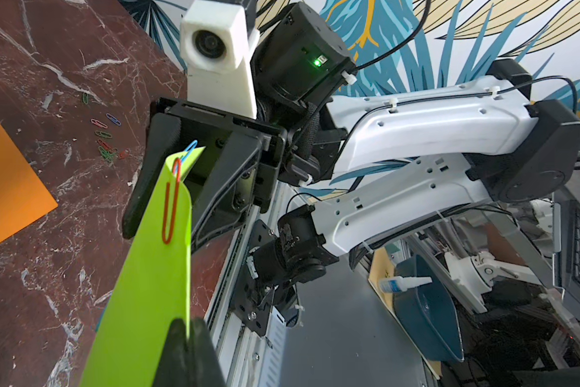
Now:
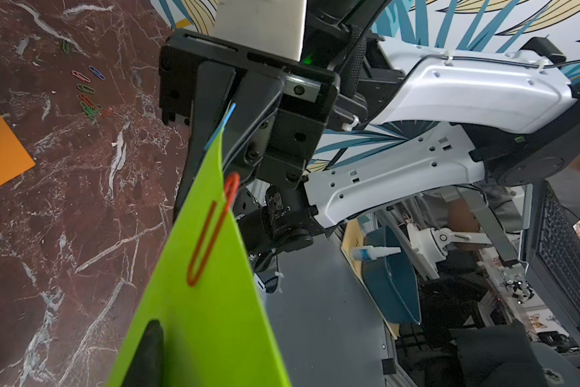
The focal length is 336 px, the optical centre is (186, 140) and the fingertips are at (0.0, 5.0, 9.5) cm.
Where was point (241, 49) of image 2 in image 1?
[206, 109]
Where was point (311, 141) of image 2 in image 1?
[268, 183]
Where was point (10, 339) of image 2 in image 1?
[34, 367]
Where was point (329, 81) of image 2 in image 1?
[277, 134]
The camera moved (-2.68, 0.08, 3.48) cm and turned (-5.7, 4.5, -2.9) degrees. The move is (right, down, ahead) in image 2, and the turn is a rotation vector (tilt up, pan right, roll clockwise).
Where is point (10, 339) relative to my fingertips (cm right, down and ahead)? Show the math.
In image 1: (34, 367)
Lens distortion: small, but non-square pixels can throw off triangulation
Estimated depth ≈ 28.8 cm
Right of the camera ≈ -15.2 cm
Down from the camera ≈ 16.0 cm
Offset = (right, down, depth) - fingertips = (-15.2, 16.0, 28.8) - (0.0, 5.0, 9.5) = (-15.2, 11.0, 19.3) cm
Would closing now pinch that exact spot? no
